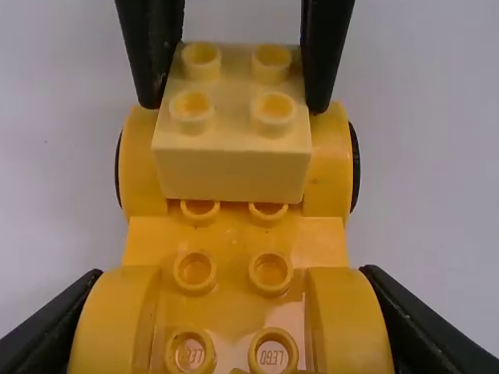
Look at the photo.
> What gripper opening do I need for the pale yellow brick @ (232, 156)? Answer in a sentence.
In reality, the pale yellow brick @ (232, 156) is 3.2 cm wide.
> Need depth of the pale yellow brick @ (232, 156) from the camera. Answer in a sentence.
From where the picture was taken, the pale yellow brick @ (232, 156) is about 7.8 cm away.
